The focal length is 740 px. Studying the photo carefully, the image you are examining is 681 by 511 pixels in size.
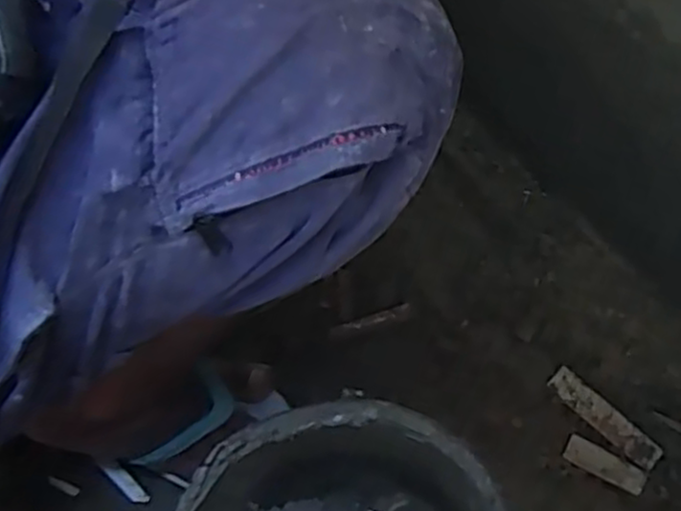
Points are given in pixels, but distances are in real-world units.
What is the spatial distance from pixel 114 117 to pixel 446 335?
41.2 cm

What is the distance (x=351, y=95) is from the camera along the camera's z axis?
385 millimetres

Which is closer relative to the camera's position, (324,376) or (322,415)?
(322,415)

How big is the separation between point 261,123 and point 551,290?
414 millimetres

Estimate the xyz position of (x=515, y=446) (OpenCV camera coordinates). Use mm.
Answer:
(164, 177, 679)

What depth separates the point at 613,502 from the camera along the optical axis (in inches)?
25.43

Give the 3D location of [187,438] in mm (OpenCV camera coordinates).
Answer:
(-131, 162, 699)

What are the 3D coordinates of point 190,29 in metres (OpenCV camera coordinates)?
(-0.076, -0.118, 0.398)

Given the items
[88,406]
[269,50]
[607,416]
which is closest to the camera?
[269,50]

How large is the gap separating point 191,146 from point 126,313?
0.385 ft

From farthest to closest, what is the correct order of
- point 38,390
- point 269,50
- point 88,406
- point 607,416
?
1. point 607,416
2. point 88,406
3. point 38,390
4. point 269,50

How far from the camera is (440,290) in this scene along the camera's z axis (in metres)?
0.72

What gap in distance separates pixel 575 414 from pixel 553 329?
81mm

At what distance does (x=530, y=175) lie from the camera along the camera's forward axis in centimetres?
73.2

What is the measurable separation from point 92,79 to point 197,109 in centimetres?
5.3

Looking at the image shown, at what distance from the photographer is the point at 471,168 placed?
73.2 centimetres

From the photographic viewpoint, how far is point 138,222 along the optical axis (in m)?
0.41

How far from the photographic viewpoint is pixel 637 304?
673 millimetres

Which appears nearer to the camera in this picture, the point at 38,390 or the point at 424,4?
the point at 424,4

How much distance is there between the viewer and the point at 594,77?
51.9 cm

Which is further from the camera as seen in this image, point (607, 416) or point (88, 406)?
point (607, 416)

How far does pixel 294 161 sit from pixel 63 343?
19.4 centimetres

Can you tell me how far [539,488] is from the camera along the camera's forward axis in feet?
2.19
